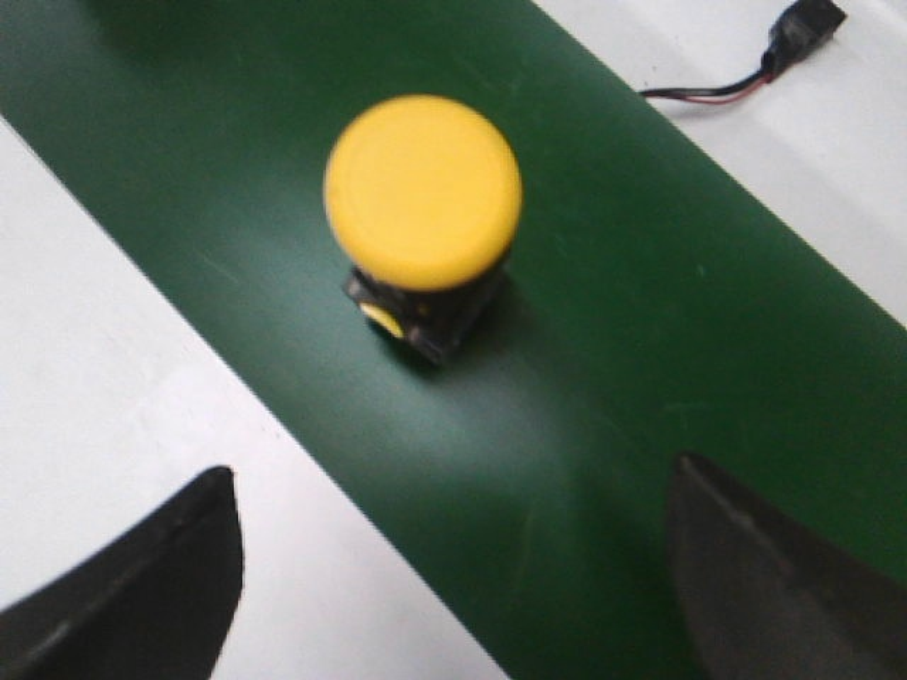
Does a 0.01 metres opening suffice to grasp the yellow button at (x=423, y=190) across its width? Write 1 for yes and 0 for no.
0
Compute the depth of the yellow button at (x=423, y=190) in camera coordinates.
It's about 0.117 metres away.
